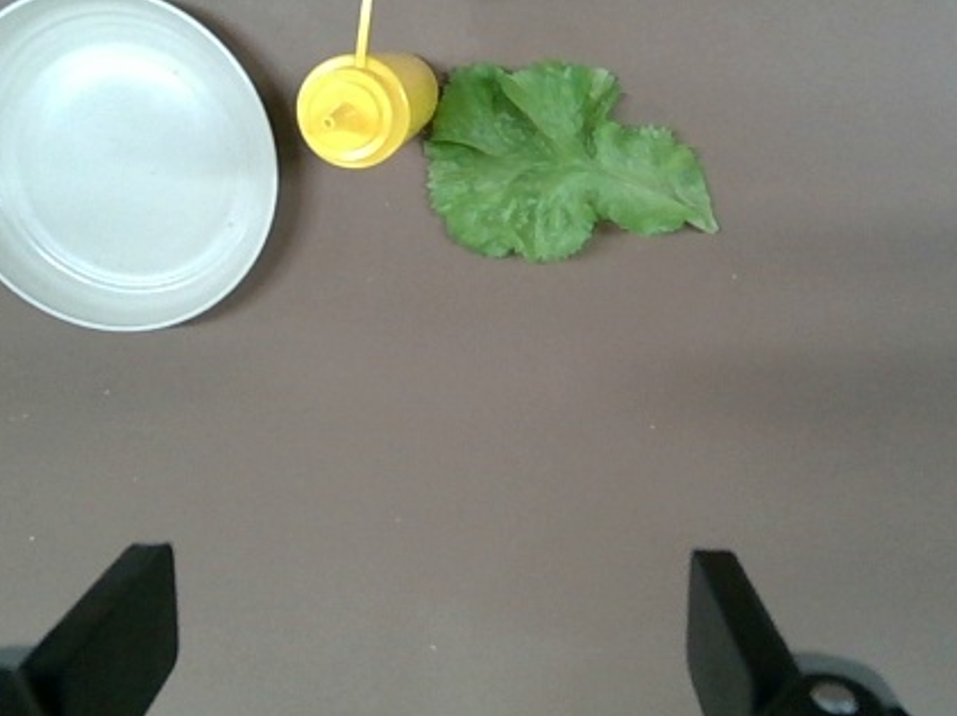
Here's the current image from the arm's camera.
The lettuce leaf sits on which side of the fingers, left or right?
Right.
what in-plane offset gets the end effector aligned with the cream-white plate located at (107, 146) in the wrist cam view
A rough figure will do.
215 mm to the left; 80 mm up.
I want to touch the yellow squeeze bottle. How should I move, in my own frame? A rough figure will do.
41 mm to the left; 97 mm up; 202 mm forward.
With 800 mm more along my pointing direction, would I still be short of the lettuce leaf?
No.
How much up-down offset separates the lettuce leaf from the TCP's approach line in the tool frame? A rough figure will do.
71 mm up.
